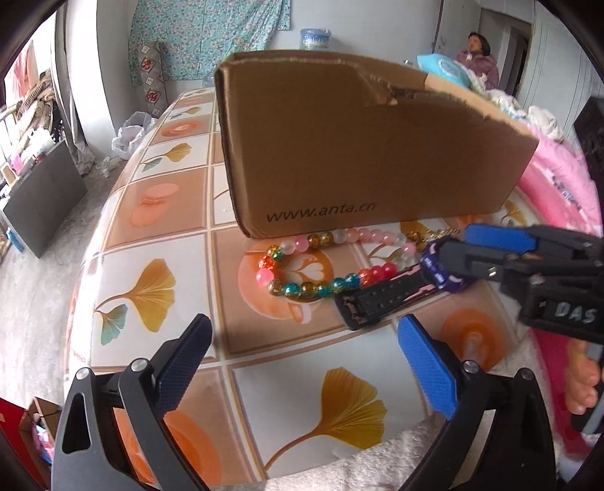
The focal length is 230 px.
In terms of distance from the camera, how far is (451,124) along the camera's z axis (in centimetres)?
11.2

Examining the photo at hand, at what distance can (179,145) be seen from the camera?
252 millimetres

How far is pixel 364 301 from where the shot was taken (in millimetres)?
133

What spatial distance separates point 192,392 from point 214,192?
0.163 metres

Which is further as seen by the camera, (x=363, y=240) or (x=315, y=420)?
(x=363, y=240)

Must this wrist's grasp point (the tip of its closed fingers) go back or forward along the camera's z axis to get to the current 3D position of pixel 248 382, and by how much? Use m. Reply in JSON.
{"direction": "back", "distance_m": 0.026}

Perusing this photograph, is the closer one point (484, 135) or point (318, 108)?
point (318, 108)

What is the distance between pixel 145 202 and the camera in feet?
0.597

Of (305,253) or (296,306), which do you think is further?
(305,253)

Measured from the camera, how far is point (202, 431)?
8.4 cm

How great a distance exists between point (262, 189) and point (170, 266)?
0.084 m

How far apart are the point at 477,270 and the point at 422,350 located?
0.057 meters

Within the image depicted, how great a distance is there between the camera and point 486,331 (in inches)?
4.85

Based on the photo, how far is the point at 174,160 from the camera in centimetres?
22.8

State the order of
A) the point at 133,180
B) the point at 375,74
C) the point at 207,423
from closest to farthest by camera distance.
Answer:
the point at 207,423
the point at 133,180
the point at 375,74

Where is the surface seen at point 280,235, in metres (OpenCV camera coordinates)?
(-0.016, -0.013, 0.164)

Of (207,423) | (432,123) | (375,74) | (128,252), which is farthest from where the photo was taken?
(375,74)

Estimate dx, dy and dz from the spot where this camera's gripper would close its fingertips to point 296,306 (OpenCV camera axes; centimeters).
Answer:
(-0.3, -0.4, 0.3)

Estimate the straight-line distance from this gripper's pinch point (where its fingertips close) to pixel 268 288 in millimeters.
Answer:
25

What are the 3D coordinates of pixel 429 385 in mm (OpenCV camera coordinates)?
(50, 52, 72)

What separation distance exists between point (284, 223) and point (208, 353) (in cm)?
9.5

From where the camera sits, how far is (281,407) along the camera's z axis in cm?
9.8

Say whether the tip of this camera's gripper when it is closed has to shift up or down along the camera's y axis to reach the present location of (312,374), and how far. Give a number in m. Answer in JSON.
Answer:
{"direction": "down", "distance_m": 0.027}

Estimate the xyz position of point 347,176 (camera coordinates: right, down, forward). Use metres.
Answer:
(0.027, -0.048, 0.135)

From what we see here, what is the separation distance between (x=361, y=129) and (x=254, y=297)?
11.4 centimetres

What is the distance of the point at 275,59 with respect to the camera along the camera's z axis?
72mm

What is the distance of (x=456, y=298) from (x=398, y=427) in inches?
3.87
